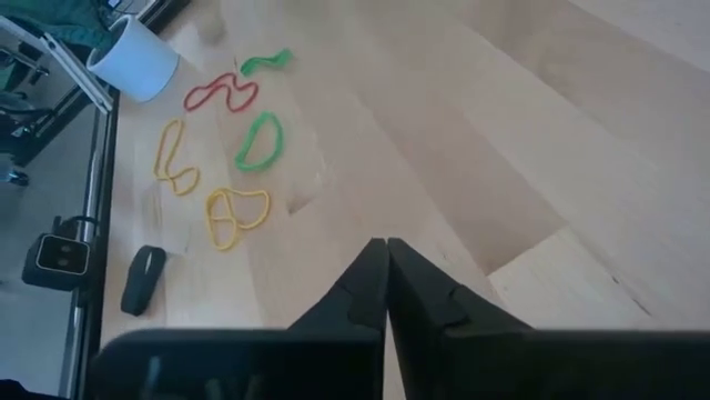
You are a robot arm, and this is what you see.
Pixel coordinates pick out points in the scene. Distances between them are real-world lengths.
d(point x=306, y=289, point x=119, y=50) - 0.437 m
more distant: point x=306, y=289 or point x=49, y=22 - Point x=49, y=22
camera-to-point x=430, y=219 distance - 0.211 m
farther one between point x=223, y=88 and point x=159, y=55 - Point x=159, y=55
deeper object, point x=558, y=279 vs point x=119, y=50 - Point x=119, y=50
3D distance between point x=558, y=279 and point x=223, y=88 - 0.390 m
